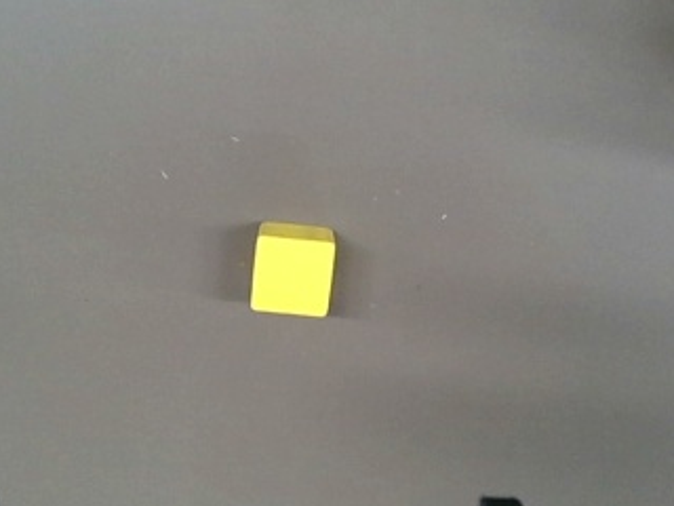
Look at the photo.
<question>So how far away from us is the block seen at (x=295, y=273) in this picture?</question>
<answer>Roughly 52.0 cm</answer>
<question>how far is it the spot at pixel (x=582, y=169) to the spot at pixel (x=289, y=247)</question>
<answer>Roughly 20.9 cm</answer>
<question>Range to the spot at pixel (x=321, y=106)?</question>
<answer>Roughly 54.5 cm</answer>
<question>If you stretched a string from the spot at pixel (x=64, y=372) straight to the block seen at (x=295, y=273), how long would it be?</question>
<answer>Roughly 19.5 cm</answer>
<question>How far off is the spot at pixel (x=289, y=247) from whoever took this picture?</question>
<answer>Roughly 51.6 cm</answer>
<question>Depth reading at the spot at pixel (x=64, y=372)?</question>
<answer>Roughly 58.2 cm</answer>
